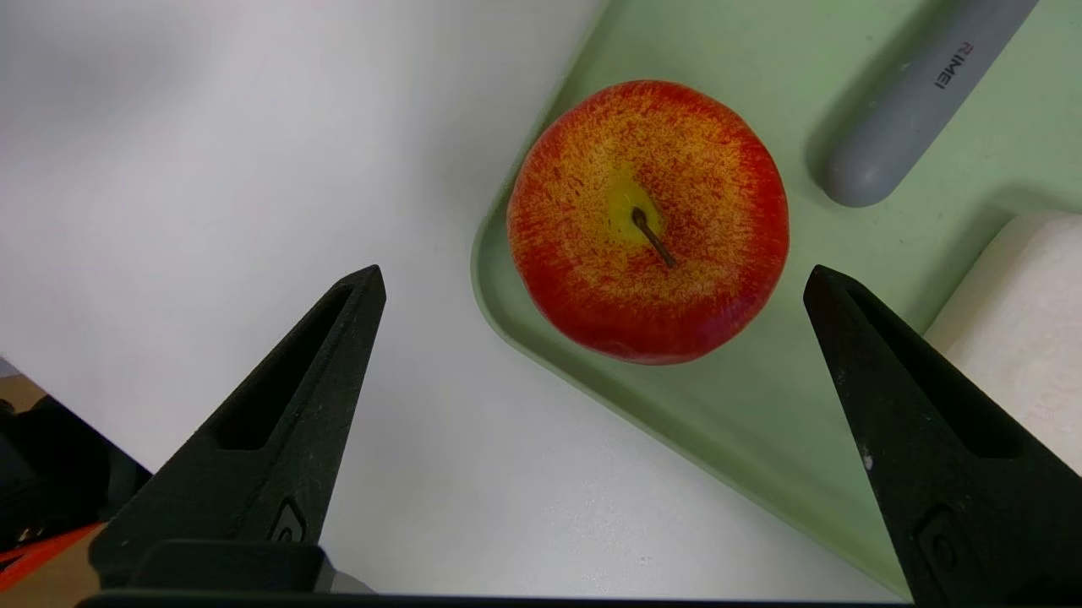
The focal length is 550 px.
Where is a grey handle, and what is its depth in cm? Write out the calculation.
Pixel: (909, 102)
Endpoints: (893, 66), (953, 114)
Apparent span = √((953 − 893)² + (114 − 66)²) = 77 px
Real span ≈ 2.2 cm
Distance from the camera = focal length × real span ÷ apparent span = 550 × 2.2 ÷ 77 = 15.7 cm
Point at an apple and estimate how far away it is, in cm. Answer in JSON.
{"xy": [648, 222], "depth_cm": 14.3}
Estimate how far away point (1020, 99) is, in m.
0.170
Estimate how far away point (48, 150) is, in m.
0.268
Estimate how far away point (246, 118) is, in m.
0.239
